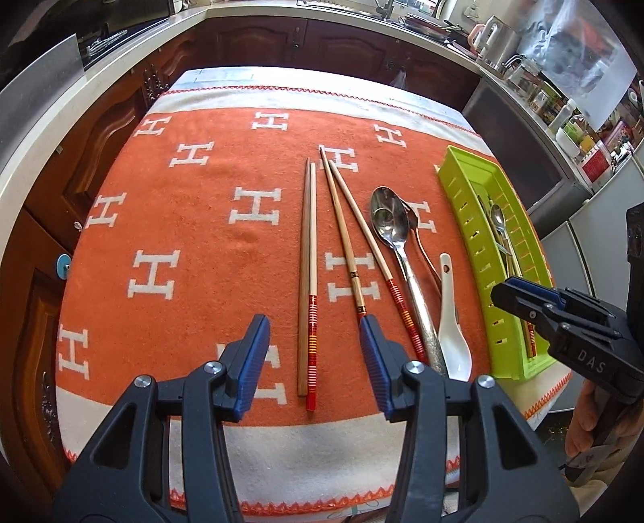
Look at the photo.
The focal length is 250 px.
Input: What depth does the camera see the table @ column 281, row 454 at? Use a full sentence.
Output: The distance between the lens and the table @ column 281, row 454 is 13.5 centimetres.
Input: From the camera's point of view, is the white ceramic spoon @ column 452, row 329 or the point at column 226, row 139 farther away? Use a full sentence.
Output: As for the point at column 226, row 139 and the white ceramic spoon @ column 452, row 329, the farther away is the point at column 226, row 139.
Input: If I'm looking through this camera, how far away is the point at column 388, row 399? Use a full sentence.
Output: Looking through the camera, the point at column 388, row 399 is about 6.8 centimetres away.
Input: Please tell me the depth of the point at column 415, row 162 as seen from the camera. Use a full sentence.
Output: From where the picture was taken, the point at column 415, row 162 is about 31.4 centimetres away.
